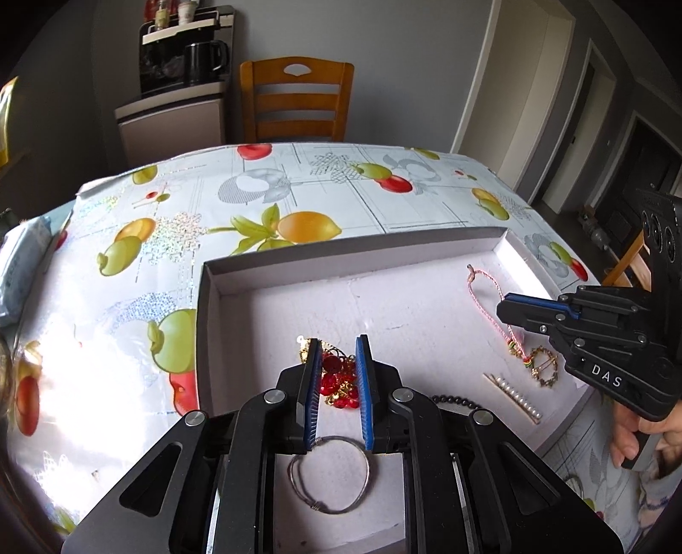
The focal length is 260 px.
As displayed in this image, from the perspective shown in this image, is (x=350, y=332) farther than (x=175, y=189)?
No

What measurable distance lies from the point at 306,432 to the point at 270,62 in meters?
1.050

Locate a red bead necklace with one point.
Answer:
(337, 384)

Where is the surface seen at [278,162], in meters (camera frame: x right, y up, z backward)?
(-0.090, 0.171, -0.343)

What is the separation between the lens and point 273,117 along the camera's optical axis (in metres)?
0.863

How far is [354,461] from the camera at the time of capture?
4.95 inches

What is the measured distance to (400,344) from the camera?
0.181 metres

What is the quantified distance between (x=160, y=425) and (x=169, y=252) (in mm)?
158

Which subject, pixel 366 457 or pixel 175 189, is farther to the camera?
pixel 175 189

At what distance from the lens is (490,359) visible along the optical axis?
7.03 inches

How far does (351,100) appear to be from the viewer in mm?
1074

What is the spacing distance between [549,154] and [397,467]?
8.920 ft

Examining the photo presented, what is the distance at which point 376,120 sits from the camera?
1.194 m

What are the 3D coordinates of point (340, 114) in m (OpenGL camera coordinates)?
(-0.002, 0.658, -0.887)

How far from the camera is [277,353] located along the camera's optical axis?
165 millimetres

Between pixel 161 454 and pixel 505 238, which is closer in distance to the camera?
pixel 161 454

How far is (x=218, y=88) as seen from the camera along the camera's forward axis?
0.596 metres

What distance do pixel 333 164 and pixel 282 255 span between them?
0.767ft
